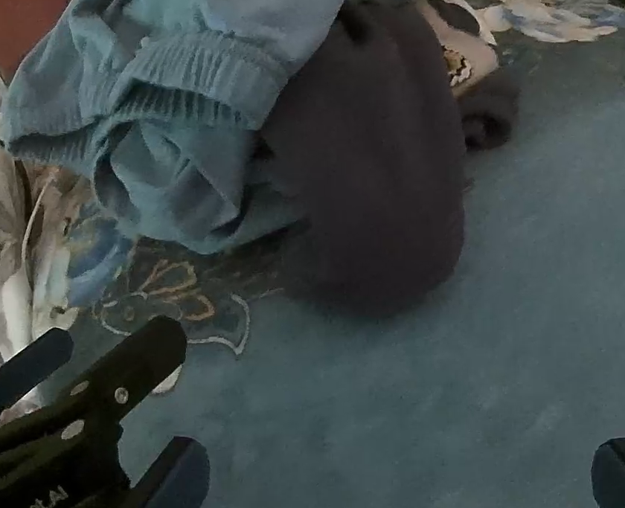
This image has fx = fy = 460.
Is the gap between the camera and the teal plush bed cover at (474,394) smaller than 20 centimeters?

Yep

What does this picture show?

Black gripper parts at the edges of the view frame a heap of soft clothing, including a light blue ribbed piece and a dark piece, on a teal surface with a decorative pattern.

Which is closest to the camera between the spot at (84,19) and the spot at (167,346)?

The spot at (167,346)

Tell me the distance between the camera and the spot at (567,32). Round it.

Approximately 36 centimeters

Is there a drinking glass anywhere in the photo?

No, there is no drinking glass in view.

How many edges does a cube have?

A cube has twelve edges.

